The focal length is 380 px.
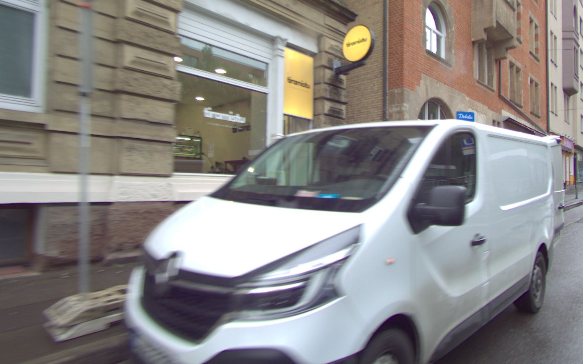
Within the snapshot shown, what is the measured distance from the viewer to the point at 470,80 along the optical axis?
14.9m

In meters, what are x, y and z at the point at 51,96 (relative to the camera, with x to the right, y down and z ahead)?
(-3.11, -1.07, 4.91)

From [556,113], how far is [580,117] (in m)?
7.01

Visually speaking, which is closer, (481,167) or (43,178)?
(481,167)

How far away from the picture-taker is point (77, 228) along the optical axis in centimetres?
500

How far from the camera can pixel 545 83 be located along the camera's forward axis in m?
23.3

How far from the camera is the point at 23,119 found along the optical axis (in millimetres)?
4678

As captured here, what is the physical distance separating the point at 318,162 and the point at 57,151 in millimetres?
3366

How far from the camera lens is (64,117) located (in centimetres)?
496

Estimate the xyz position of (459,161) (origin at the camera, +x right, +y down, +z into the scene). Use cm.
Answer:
(148, -18, 334)

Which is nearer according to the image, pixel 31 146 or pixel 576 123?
pixel 31 146

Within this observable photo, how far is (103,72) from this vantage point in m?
5.29

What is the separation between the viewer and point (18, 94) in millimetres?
4906

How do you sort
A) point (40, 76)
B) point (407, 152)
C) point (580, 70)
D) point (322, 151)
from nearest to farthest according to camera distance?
point (407, 152) < point (322, 151) < point (40, 76) < point (580, 70)

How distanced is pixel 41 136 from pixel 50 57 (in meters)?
1.01

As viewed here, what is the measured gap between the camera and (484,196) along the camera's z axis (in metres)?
2.94

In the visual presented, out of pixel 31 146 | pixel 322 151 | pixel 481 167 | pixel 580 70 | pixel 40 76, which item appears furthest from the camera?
pixel 580 70

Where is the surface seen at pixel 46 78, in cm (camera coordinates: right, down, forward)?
(-318, -130, 494)

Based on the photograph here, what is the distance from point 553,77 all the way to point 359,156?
27409 mm

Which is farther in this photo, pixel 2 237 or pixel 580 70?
pixel 580 70

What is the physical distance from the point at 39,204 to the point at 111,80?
6.07ft

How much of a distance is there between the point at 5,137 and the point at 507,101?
1966 cm

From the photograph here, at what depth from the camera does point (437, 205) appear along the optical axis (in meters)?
3.22
